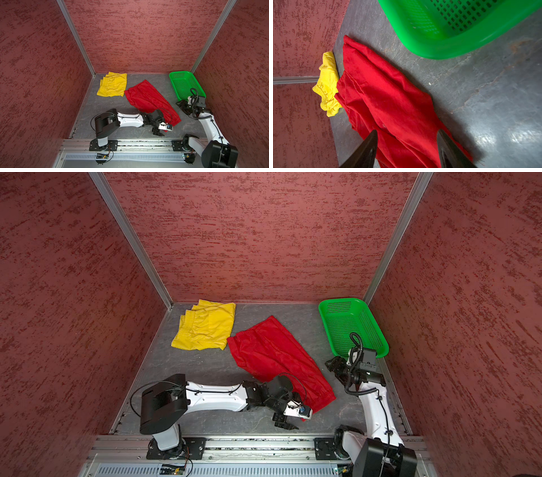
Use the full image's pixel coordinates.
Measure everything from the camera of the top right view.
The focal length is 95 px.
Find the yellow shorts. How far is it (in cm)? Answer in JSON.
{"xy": [329, 83], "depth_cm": 54.7}
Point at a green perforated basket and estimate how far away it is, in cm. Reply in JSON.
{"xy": [433, 48], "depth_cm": 9.1}
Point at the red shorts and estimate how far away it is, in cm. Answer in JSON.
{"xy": [389, 94], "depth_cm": 22.7}
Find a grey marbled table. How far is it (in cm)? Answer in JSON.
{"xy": [491, 101], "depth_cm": 13.9}
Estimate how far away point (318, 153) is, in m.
0.637
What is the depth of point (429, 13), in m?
0.174
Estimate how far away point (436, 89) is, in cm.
18.9
